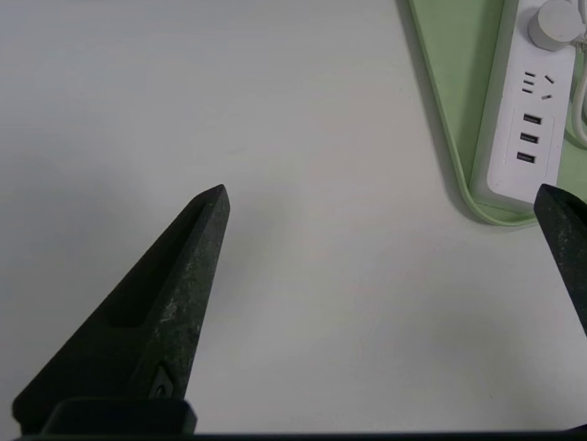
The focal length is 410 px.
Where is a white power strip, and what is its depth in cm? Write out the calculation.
Pixel: (532, 70)
Opposite edges: (488, 85), (568, 100)
Span in the image = √((568 − 488)² + (100 − 85)²) = 81 px
Actual span ≈ 5.5 cm
Depth = focal length × actual span / span in the image = 410 × 5.5 / 81 = 27.8 cm
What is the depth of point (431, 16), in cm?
31.9
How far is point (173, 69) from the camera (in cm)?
29.7
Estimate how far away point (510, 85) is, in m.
0.28
